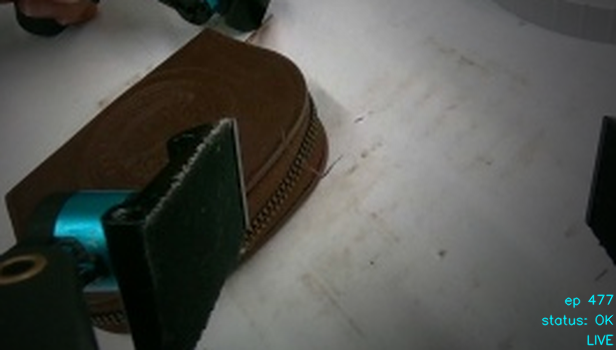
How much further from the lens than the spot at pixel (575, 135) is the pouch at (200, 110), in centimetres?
3.4 centimetres
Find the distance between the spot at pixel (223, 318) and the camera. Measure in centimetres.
16.2 centimetres
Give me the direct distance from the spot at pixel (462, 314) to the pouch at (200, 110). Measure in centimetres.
11.3 centimetres
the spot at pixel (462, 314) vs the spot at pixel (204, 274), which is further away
the spot at pixel (462, 314)
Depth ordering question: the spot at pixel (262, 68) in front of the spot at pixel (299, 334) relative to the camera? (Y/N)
N
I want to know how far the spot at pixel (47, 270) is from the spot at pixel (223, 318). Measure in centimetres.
9.6 centimetres
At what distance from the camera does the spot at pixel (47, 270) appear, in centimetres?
7.1 centimetres
